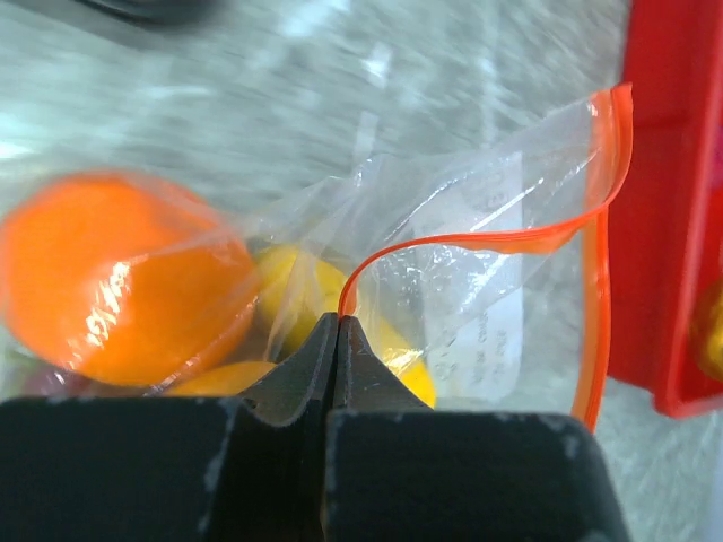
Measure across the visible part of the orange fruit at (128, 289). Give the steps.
Physical size ≈ 8.4 cm
Edge pixels: (128, 173), (128, 385)
Size in the image = 385 - 173 = 212 px
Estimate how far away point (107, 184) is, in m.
0.163
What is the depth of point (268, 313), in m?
0.191
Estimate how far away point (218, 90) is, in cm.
20.6
